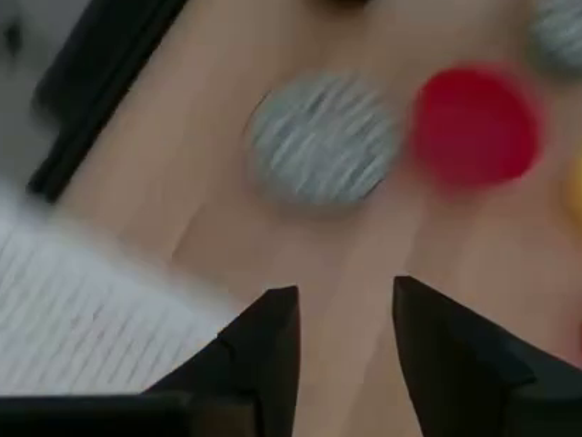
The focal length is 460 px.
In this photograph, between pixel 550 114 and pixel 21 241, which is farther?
pixel 550 114

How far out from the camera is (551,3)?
1.444 ft

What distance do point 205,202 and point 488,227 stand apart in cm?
25.8

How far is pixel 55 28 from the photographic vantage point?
138.9 centimetres

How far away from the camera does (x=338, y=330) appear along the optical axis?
1.241ft

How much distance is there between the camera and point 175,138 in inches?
16.72

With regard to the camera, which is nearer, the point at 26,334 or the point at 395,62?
the point at 26,334

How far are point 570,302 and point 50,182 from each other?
0.464 m

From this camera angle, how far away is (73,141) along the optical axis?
40.4 centimetres

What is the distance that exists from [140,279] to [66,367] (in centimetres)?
5.5

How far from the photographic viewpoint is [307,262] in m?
0.395

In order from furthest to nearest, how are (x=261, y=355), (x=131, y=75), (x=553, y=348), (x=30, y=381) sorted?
(x=131, y=75) > (x=553, y=348) > (x=30, y=381) > (x=261, y=355)

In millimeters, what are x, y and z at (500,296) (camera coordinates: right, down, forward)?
(183, 68, 394)

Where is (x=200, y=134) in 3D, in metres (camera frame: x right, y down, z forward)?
(-0.084, -0.078, 0.427)

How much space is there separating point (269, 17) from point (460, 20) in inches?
8.13

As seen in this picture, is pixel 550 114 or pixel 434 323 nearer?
pixel 434 323

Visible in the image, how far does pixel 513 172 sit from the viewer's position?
15.55 inches

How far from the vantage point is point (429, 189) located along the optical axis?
423 mm

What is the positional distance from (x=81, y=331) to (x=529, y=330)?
0.348 m

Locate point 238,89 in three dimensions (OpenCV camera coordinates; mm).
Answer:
(-51, -126, 445)

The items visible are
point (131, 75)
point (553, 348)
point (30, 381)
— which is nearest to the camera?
point (30, 381)

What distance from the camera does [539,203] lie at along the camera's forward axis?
42.4 cm

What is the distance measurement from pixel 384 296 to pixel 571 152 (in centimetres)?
24.4
